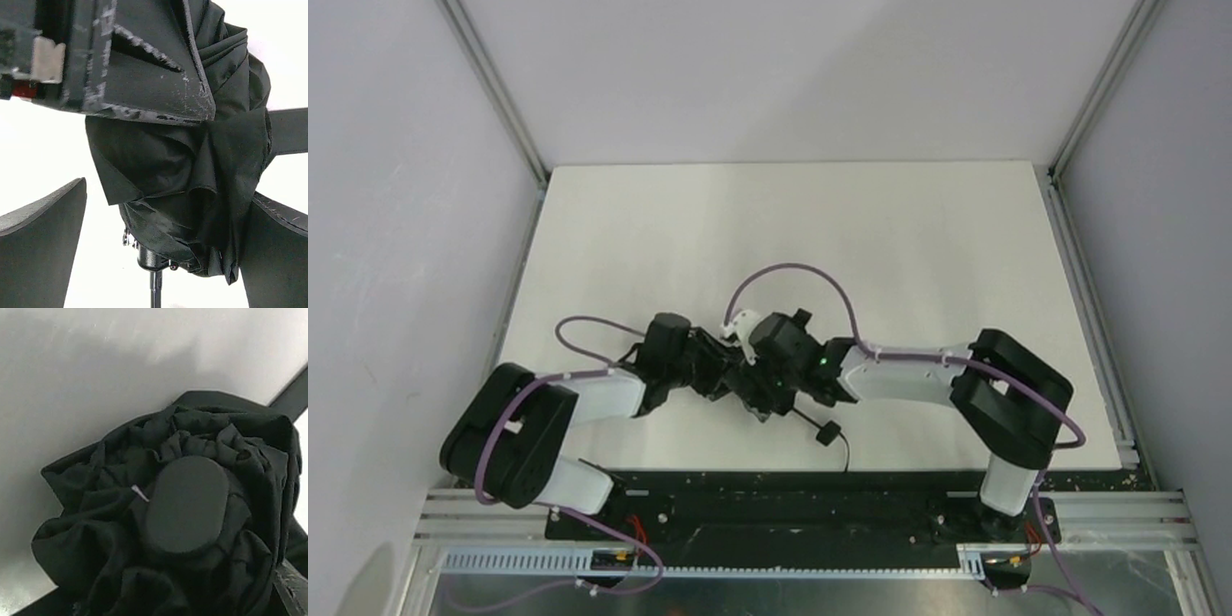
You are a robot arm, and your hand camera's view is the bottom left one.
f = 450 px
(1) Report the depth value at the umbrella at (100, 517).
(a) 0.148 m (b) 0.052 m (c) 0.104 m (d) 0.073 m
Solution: c
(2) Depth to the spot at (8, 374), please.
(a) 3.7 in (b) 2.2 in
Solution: a
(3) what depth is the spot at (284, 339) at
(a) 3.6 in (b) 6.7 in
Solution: b
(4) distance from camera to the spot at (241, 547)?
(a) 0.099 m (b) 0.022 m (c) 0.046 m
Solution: a
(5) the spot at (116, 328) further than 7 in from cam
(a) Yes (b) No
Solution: b
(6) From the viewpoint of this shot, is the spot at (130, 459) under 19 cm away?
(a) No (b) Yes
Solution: b
